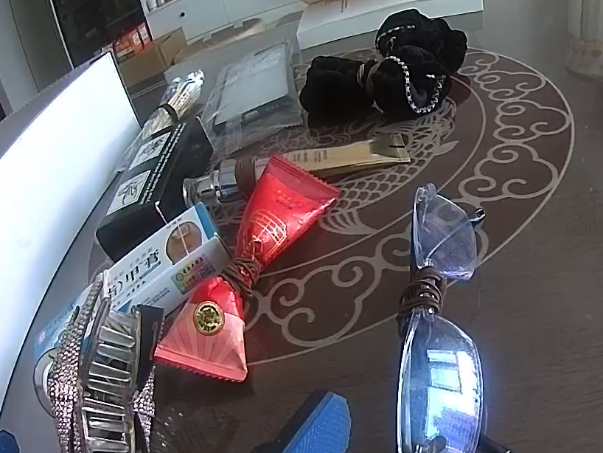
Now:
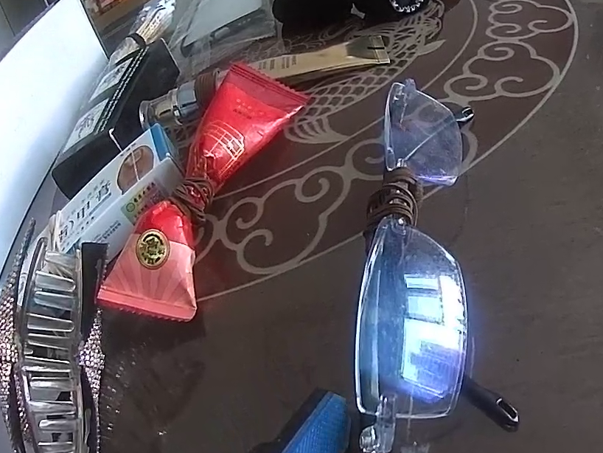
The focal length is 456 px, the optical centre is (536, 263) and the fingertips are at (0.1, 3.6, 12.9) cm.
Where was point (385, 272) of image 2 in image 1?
[415, 350]
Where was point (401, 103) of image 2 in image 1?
[423, 204]
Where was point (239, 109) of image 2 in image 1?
[281, 200]
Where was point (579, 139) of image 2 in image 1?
[574, 236]
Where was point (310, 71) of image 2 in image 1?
[339, 166]
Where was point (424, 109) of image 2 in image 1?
[441, 209]
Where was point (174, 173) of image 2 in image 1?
[221, 251]
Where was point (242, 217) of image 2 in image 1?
[285, 295]
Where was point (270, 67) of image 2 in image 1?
[303, 160]
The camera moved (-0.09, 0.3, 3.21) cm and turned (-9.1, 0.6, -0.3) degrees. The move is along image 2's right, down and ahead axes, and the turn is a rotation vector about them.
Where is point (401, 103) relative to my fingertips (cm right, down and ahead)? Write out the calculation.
Match in image 1: (423, 204)
Lens distortion: too large to triangulate
Estimated depth ≈ 14.2 cm
Right of the camera ≈ -4.6 cm
Down from the camera ≈ -5.4 cm
Offset = (right, down, depth) - fingertips = (-4.6, -5.4, 14.2) - (0.1, 3.6, 12.9) = (-4.7, -9.0, 1.3) cm
Would closing now pinch that exact spot? no
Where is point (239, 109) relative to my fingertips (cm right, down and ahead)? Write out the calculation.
Match in image 1: (281, 200)
Lens distortion: too large to triangulate
Estimated depth ≈ 15.2 cm
Right of the camera ≈ -12.4 cm
Down from the camera ≈ -6.4 cm
Offset = (right, down, depth) - fingertips = (-12.4, -6.4, 15.2) - (0.1, 3.6, 12.9) = (-12.5, -10.0, 2.3) cm
Would closing now pinch that exact spot? no
